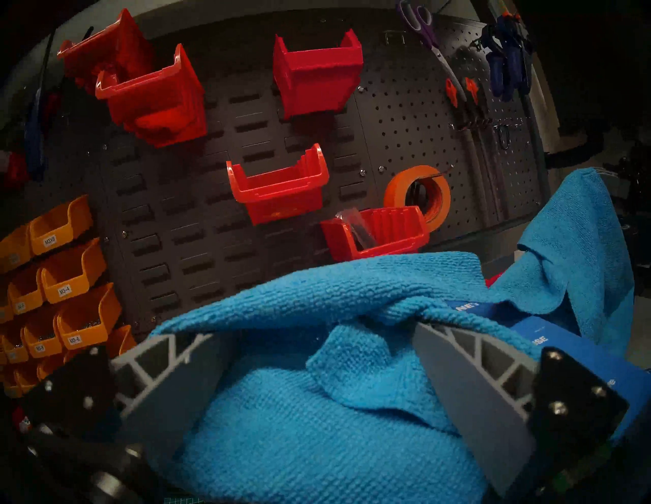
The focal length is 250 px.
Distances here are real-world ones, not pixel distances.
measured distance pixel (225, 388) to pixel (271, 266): 334 millimetres
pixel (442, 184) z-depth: 414 millimetres
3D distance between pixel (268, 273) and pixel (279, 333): 326 millimetres
